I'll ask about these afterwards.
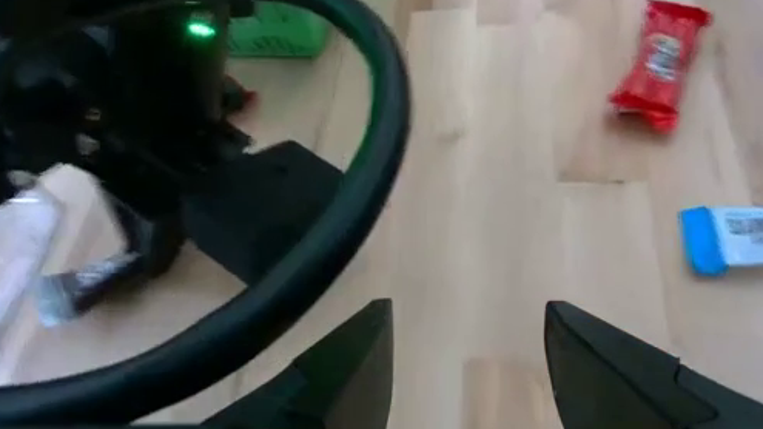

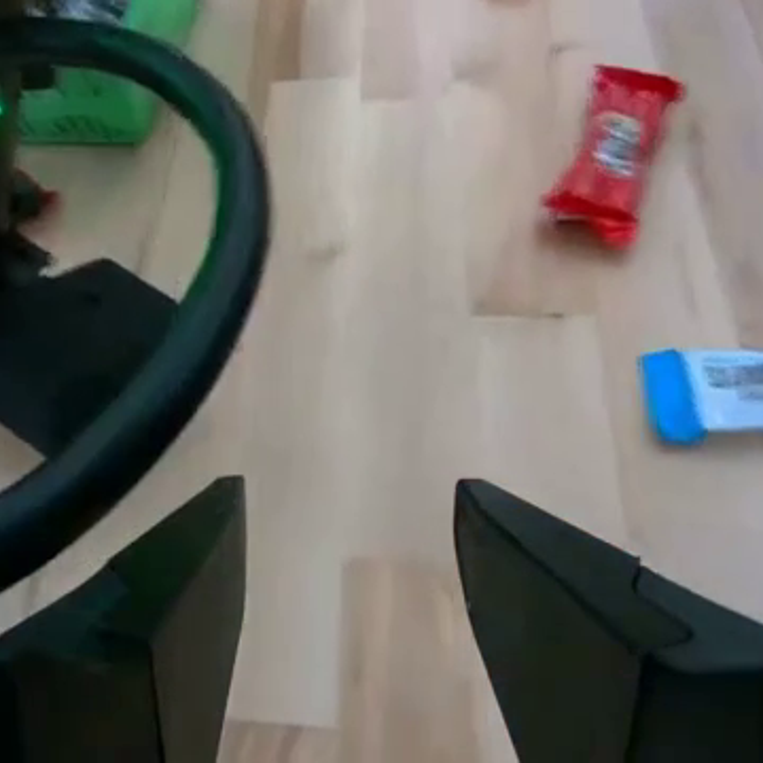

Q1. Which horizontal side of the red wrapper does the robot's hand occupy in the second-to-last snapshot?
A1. Left

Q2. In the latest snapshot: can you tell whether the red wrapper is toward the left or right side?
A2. Right

